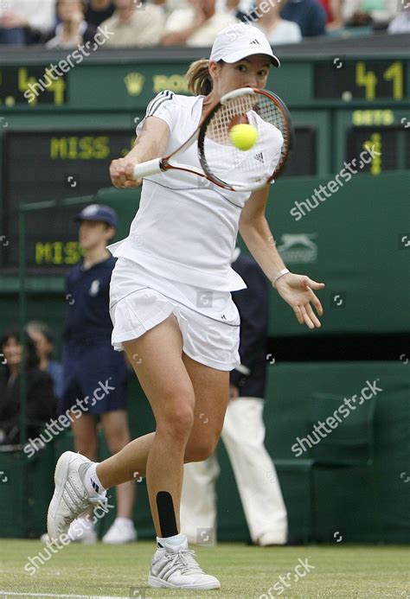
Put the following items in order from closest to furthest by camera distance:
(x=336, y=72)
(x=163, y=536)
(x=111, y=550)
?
(x=163, y=536) → (x=111, y=550) → (x=336, y=72)

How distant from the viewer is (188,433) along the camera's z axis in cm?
471

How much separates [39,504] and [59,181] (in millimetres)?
2378

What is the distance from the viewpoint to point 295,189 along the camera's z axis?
28.8 ft

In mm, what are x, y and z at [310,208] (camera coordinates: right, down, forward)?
(675, -579, 8734)

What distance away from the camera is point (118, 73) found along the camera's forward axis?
986 centimetres

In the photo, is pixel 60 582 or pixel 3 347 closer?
pixel 60 582

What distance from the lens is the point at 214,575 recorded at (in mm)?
5824

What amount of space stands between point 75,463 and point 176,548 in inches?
28.0

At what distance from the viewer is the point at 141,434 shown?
353 inches

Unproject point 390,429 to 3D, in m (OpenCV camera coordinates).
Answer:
(1.16, 0.81, 8.59)

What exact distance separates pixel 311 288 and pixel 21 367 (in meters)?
4.79

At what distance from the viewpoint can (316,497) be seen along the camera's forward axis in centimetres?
878

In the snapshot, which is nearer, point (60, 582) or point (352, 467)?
point (60, 582)

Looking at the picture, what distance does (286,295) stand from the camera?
5.06m

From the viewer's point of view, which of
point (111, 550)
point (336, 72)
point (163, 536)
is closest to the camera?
point (163, 536)

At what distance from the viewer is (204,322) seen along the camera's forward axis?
4.85m

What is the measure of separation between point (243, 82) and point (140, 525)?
4726mm

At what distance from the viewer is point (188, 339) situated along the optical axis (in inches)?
191

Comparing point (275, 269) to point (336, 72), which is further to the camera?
point (336, 72)

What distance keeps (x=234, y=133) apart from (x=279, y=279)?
2.69 ft

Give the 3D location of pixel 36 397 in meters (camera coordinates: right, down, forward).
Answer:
(-1.19, 0.69, 9.68)

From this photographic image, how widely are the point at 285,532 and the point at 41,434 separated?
6.71 ft
